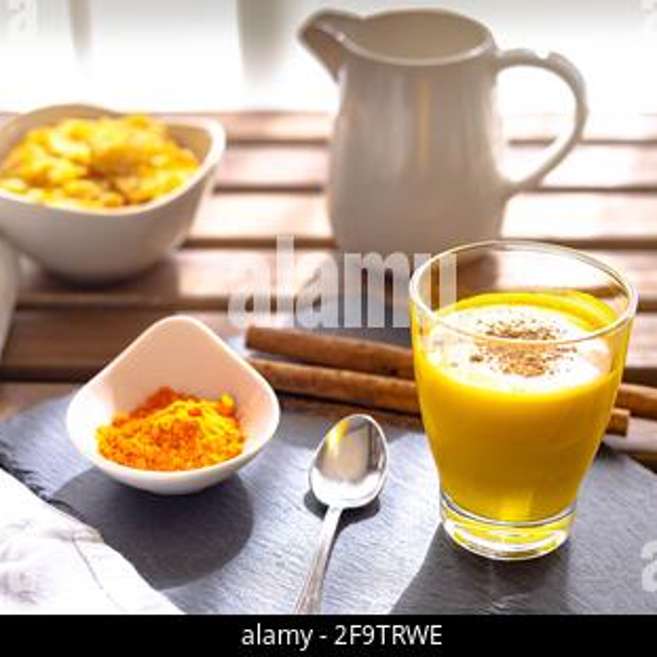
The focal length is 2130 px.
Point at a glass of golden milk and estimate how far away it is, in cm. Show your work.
Pixel: (516, 385)
Edge pixels: (503, 558), (524, 241)
Apparent span = √((524 − 503)² + (558 − 241)²) = 318 px
Physical span ≈ 10.7 cm
Depth = focal length × physical span / apparent span = 2130 × 10.7 / 318 = 71.7 cm
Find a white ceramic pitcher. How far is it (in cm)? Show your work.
Pixel: (423, 127)
Edge pixels: (406, 11), (440, 250)
Apparent span = √((440 − 406)² + (250 − 11)²) = 241 px
Physical span ≈ 9.6 cm
Depth = focal length × physical span / apparent span = 2130 × 9.6 / 241 = 84.8 cm
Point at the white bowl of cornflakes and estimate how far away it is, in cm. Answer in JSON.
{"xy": [96, 186], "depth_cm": 87.1}
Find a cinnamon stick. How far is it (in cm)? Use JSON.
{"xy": [402, 364], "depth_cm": 80.5}
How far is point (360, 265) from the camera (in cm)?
88.1
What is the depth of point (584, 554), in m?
0.718
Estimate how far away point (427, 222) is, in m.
0.854
